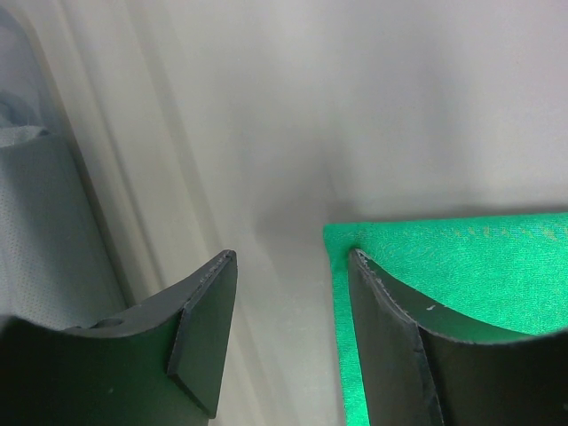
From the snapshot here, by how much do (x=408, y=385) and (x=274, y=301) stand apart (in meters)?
0.103

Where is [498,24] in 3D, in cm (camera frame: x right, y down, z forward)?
(7.2, -6.5, 11.8)

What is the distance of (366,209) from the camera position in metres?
0.145

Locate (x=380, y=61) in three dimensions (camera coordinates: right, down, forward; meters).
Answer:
(0.035, -0.058, 0.131)

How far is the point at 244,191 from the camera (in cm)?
16.0

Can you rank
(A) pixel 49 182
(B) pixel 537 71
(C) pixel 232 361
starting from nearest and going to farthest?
(B) pixel 537 71 → (A) pixel 49 182 → (C) pixel 232 361

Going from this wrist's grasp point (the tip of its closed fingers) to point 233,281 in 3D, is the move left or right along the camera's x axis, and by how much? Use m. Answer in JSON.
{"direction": "left", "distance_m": 0.023}

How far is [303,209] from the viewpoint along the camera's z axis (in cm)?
15.3

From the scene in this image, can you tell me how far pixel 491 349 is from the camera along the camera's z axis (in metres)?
0.044

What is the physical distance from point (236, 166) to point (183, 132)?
0.031m

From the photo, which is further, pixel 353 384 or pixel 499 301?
pixel 353 384

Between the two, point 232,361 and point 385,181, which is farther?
point 232,361

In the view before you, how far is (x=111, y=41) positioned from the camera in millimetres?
165

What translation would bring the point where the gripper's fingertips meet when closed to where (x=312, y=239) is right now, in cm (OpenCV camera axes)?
(1.0, -0.8, 0.5)

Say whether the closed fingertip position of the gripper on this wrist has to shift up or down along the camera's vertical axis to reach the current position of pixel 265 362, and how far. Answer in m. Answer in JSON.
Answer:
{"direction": "down", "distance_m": 0.057}

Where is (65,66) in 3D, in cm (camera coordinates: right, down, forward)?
(-11.5, -7.6, 17.6)

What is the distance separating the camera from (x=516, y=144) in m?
0.123

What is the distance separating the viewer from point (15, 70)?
0.594ft

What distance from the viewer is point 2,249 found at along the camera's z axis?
0.442 feet

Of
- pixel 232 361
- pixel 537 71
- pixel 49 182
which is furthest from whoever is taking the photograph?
pixel 232 361

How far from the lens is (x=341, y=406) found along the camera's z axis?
0.168m

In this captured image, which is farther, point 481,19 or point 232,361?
point 232,361

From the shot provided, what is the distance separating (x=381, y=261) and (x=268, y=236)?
5.2cm

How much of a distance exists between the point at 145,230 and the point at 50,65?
0.325 ft

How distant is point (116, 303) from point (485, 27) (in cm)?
20.2

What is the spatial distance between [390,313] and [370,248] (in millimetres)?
63

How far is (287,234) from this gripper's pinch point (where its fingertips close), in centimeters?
1.3
